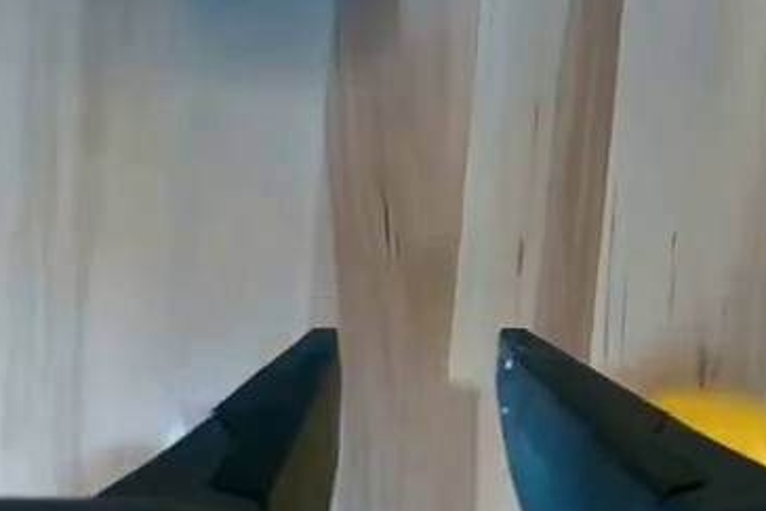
Input: If someone said the camera shows the yellow toy lemon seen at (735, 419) on the gripper's right, would you disagree or agree?
Output: agree
Input: Suppose the yellow toy lemon gets flicked horizontally so it crosses the whole picture before leaving. Does it go left or right?
Output: left
